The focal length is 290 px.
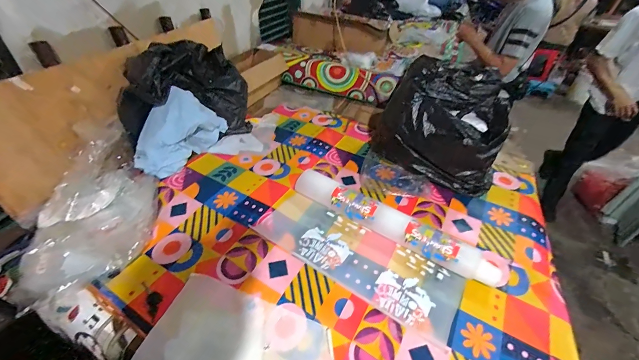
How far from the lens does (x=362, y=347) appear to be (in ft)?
2.22

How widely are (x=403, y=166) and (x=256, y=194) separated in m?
0.61

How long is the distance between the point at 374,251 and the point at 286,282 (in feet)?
0.92

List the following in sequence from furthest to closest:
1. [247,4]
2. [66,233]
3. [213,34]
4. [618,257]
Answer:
[618,257] > [247,4] > [213,34] > [66,233]

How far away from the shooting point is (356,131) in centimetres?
138.0

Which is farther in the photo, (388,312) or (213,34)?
(213,34)

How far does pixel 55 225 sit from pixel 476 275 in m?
1.26

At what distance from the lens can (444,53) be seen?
76.40 inches

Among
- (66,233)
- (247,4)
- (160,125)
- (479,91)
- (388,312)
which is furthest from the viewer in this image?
(247,4)

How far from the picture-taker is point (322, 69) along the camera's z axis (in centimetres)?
164.4

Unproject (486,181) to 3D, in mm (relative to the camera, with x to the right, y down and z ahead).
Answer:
(673, 7, 1158)

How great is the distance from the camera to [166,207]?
965 millimetres

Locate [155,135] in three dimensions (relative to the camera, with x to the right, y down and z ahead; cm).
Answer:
(-60.7, -16.6, 106.0)

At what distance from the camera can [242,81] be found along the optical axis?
1.29 metres

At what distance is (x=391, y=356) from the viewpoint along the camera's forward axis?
2.214ft

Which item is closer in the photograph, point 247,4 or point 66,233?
point 66,233

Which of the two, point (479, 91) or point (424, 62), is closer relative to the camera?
point (479, 91)

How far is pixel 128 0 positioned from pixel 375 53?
4.106 feet

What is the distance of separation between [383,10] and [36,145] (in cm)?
242.5

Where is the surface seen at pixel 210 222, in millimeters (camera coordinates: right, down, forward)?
(-350, 137, 922)

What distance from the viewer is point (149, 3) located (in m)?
1.12

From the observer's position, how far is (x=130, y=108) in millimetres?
999

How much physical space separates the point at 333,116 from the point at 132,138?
0.90 meters
